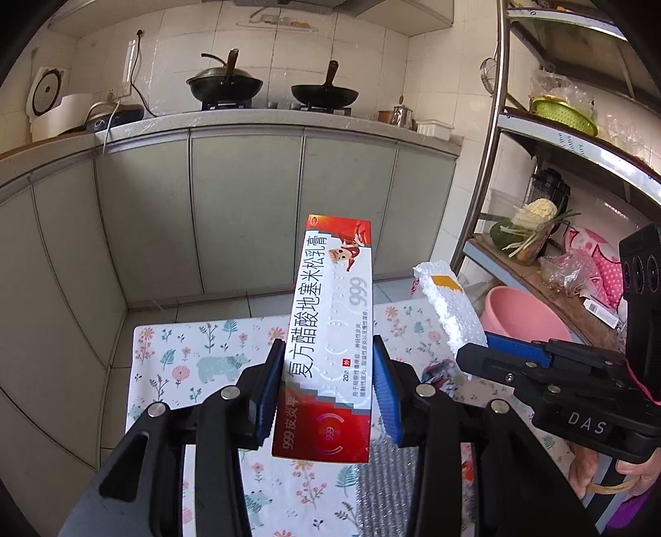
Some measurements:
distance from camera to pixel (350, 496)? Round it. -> 17 cm
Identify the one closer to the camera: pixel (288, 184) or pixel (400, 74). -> Pixel (288, 184)
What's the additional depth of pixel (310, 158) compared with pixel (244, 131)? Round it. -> 14 cm
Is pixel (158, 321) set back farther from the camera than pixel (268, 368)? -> Yes
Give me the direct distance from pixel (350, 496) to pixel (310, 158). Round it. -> 93 cm
